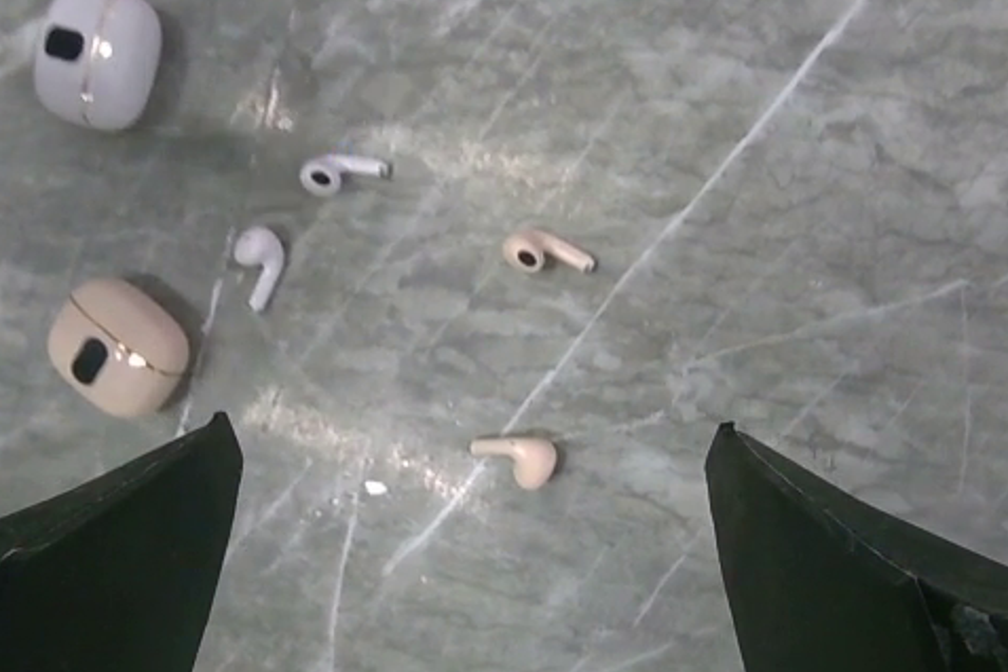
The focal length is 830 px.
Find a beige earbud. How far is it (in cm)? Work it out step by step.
Location: (529, 248)
Edges: (504, 252), (586, 252)
Size in the image = 586 − 504 = 82 px
True size ≈ 2.9 cm
Depth = focal length × true size / size in the image = 830 × 2.9 / 82 = 29.4 cm
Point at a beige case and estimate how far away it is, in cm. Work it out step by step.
Location: (115, 347)
Edges: (64, 307), (174, 390)
Size in the image = √((174 − 64)² + (390 − 307)²) = 138 px
True size ≈ 5.2 cm
Depth = focal length × true size / size in the image = 830 × 5.2 / 138 = 31.3 cm
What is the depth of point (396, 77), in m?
0.306
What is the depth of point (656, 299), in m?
0.288
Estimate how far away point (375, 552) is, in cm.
31.3
